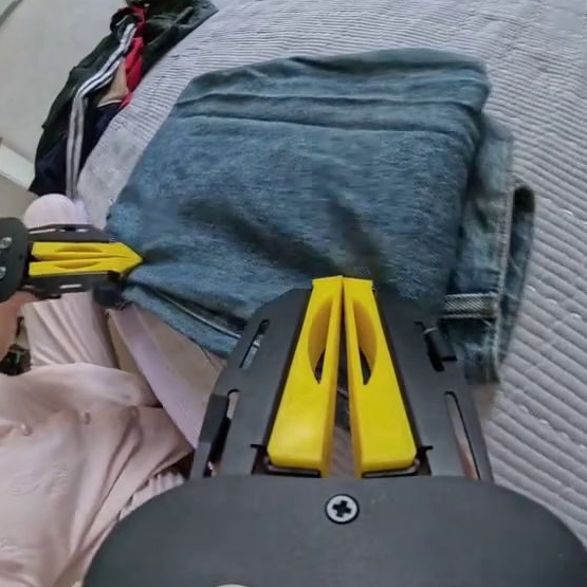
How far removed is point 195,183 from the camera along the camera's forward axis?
0.862 ft

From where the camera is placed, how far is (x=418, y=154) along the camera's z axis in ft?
0.51

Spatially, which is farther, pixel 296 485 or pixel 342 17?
pixel 342 17

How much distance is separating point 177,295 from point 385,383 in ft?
0.66

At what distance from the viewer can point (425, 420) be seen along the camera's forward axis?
0.06m

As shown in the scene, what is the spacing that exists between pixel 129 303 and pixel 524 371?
387 mm

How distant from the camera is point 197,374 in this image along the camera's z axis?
0.26 meters

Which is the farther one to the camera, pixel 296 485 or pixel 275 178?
pixel 275 178

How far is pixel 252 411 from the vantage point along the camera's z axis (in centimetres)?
7.1

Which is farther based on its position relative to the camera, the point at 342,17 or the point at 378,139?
the point at 342,17

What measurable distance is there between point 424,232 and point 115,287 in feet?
0.96

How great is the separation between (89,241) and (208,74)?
0.25m

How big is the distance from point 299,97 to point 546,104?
0.23 metres

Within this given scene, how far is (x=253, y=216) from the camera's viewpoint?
212 mm

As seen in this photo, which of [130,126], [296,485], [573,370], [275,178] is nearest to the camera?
[296,485]

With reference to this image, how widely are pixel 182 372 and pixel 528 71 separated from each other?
45.8 centimetres

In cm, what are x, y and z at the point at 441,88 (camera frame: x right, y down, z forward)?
(10.0, -14.7, 16.0)

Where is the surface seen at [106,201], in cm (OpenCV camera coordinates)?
(-30.6, -14.0, 41.8)

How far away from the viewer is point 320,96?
8.63 inches

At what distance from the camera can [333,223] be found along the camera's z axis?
17.5 centimetres

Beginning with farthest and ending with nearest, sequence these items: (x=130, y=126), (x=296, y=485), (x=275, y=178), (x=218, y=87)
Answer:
(x=130, y=126) > (x=218, y=87) > (x=275, y=178) > (x=296, y=485)

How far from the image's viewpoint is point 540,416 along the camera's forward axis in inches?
5.16

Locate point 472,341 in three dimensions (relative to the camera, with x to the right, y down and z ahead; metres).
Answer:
(0.099, 0.028, 0.144)
